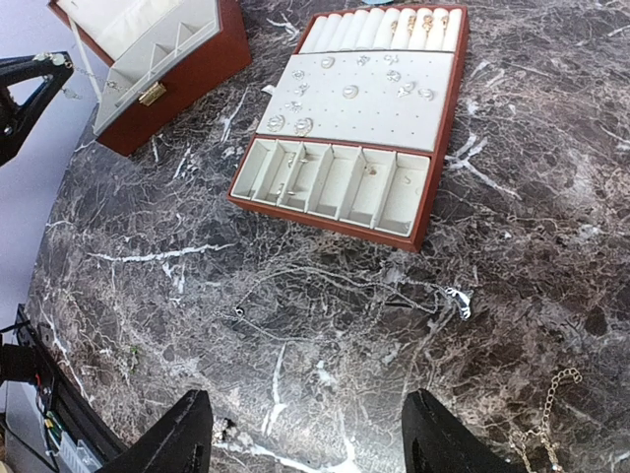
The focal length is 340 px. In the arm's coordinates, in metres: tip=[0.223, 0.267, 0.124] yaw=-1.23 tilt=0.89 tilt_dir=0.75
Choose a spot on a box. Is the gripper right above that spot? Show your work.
Box: pixel (345, 157)
Spot straight below the gripper: (391, 379)
Offset right in the picture ≈ -0.020 m
Offset up in the picture ≈ 0.153 m
Picture right, in the arm's axes = (cos(yaw), sin(yaw)) = (cos(-1.23), sin(-1.23)) = (0.334, -0.942)
Picture up, in the arm's axes = (-sin(yaw), cos(yaw)) = (0.942, 0.334)
Move = offset right × picture right + offset up × picture up = -0.020 × (0.334, -0.942) + 0.153 × (0.942, 0.334) = (0.137, 0.070) m
Goal = tip + move = (0.223, 0.267) + (0.137, 0.070) = (0.360, 0.337) m
Length of the move = √(0.137² + 0.070²) = 0.154 m
Lined up (within 0.02 m)? 0.154 ≥ 0.02, so no
